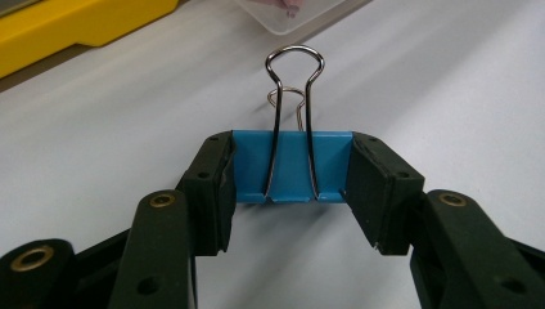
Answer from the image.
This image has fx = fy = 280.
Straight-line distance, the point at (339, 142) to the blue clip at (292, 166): 1.9 cm.
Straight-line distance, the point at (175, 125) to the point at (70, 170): 4.9 cm.
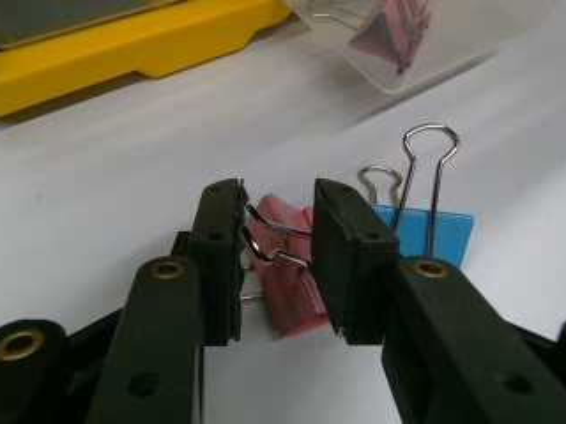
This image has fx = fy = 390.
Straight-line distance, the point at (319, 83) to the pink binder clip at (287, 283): 11.3 cm.
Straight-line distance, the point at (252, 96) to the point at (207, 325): 12.3 cm.
